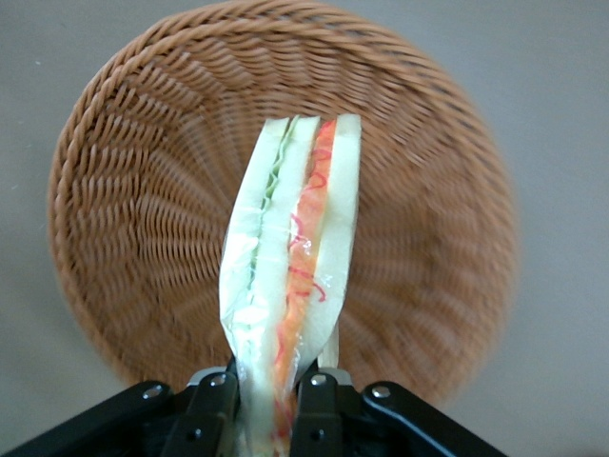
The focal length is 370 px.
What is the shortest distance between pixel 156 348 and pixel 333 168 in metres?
0.215

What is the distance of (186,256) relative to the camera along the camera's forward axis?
0.919 ft

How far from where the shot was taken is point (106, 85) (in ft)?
0.677

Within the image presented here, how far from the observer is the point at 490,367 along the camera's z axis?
292 mm

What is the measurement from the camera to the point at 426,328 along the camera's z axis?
0.256 metres

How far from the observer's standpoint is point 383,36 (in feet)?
0.606

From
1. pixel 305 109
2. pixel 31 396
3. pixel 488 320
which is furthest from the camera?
pixel 31 396

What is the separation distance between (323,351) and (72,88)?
0.270 m

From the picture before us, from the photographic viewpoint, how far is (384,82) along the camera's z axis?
0.661 feet

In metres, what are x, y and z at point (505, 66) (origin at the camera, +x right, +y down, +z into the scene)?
(0.127, -0.107, 0.234)

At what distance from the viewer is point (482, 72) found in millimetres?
237

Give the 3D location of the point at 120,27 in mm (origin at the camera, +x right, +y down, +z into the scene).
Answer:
(-130, -144, 256)

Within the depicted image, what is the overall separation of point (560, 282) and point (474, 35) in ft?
0.600

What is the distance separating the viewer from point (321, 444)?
0.274 ft

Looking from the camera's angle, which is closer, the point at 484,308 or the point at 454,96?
the point at 454,96

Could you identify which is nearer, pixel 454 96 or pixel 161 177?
pixel 454 96

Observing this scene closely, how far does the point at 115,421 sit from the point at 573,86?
29.6cm

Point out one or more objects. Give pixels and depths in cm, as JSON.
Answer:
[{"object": "basket", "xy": [125, 219], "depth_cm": 27.2}, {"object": "sandwich", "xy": [290, 276], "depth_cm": 13.5}]
